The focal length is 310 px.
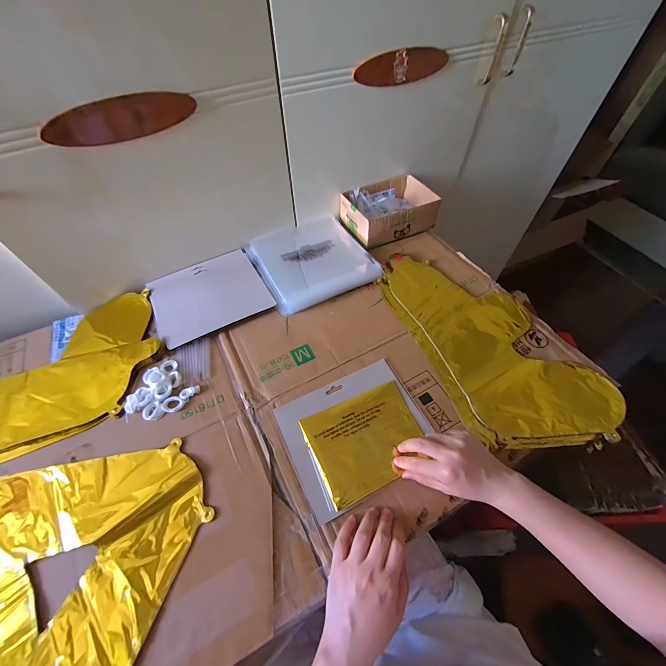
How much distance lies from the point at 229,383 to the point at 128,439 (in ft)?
0.505

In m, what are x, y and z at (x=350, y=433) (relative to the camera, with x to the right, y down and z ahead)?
(0.025, 0.141, 0.434)

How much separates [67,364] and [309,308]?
0.412m

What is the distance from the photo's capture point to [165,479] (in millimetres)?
401

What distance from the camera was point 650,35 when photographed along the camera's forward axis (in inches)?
54.08

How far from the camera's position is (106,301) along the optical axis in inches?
23.47

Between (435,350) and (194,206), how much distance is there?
54.6cm

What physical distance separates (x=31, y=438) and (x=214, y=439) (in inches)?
10.28

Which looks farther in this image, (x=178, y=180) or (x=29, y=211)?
(x=178, y=180)

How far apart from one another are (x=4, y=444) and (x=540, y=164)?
1.613m

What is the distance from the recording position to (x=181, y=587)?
0.343 m

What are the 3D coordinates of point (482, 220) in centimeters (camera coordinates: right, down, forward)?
(65.6, -49.1, 134.5)

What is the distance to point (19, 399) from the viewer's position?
478 millimetres

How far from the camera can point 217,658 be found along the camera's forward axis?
1.036ft

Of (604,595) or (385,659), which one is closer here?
(604,595)

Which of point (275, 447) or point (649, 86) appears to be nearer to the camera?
point (275, 447)

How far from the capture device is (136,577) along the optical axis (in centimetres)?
34.6

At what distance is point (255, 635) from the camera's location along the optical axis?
0.327 m

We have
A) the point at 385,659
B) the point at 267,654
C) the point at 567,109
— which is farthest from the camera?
the point at 567,109

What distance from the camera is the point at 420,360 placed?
511 mm

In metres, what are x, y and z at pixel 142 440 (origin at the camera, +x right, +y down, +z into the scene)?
(-0.270, 0.153, 0.436)

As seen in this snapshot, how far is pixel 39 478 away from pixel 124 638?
0.230 meters

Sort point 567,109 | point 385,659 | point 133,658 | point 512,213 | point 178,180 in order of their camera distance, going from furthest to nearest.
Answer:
1. point 512,213
2. point 567,109
3. point 178,180
4. point 385,659
5. point 133,658
